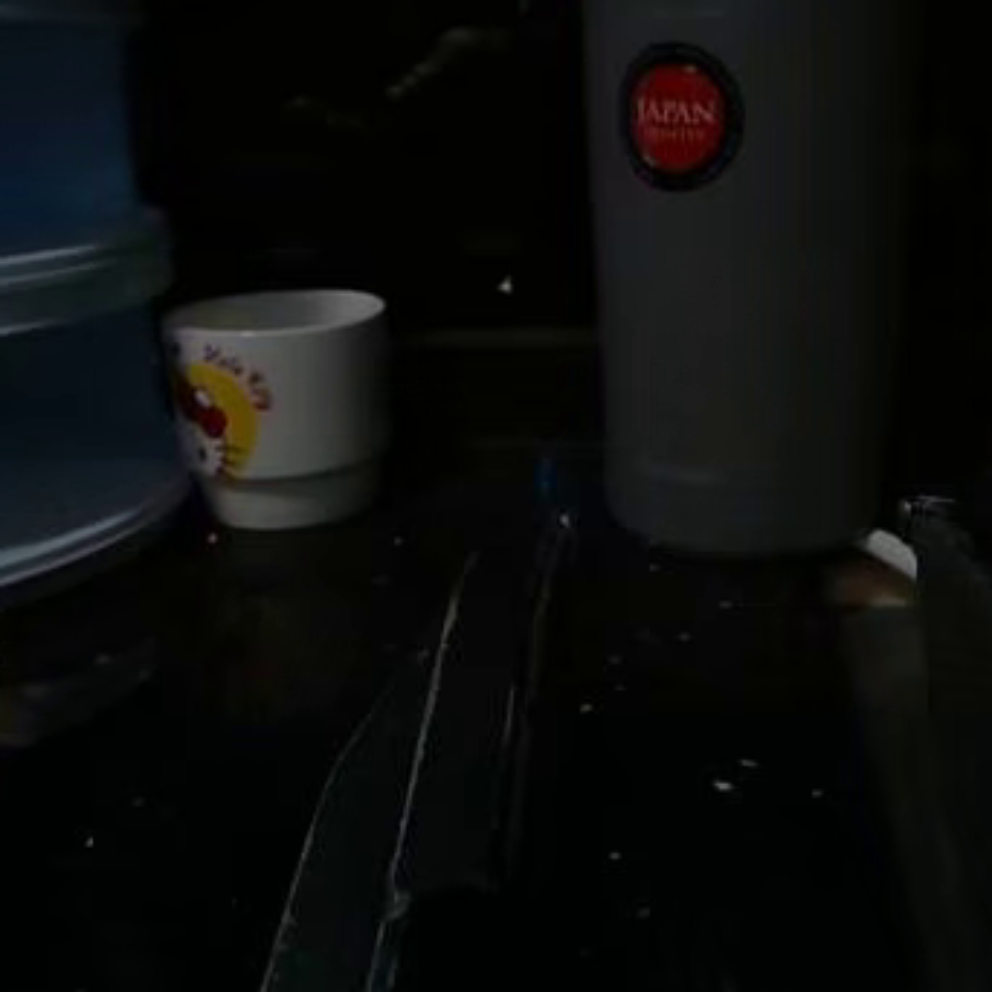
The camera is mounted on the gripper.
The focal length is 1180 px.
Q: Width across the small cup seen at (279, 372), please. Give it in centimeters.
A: 7.7 centimeters
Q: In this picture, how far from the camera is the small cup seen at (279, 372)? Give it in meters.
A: 0.438 meters
